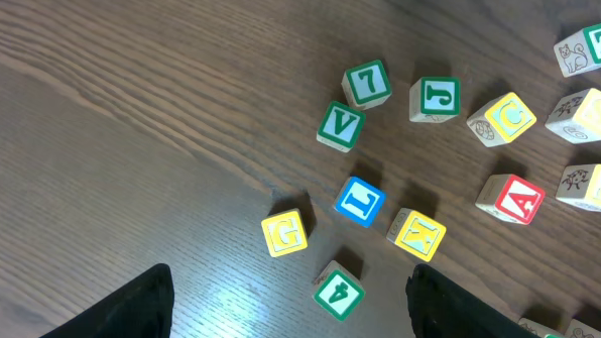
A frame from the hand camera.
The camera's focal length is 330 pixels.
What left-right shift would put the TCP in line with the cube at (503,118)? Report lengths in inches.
6.6 inches to the right
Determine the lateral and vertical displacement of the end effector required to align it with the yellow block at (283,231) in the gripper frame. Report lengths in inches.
0.1 inches to the left; 3.3 inches down
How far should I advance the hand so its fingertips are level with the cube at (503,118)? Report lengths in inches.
6.7 inches
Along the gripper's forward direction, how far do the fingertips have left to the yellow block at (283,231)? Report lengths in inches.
5.4 inches
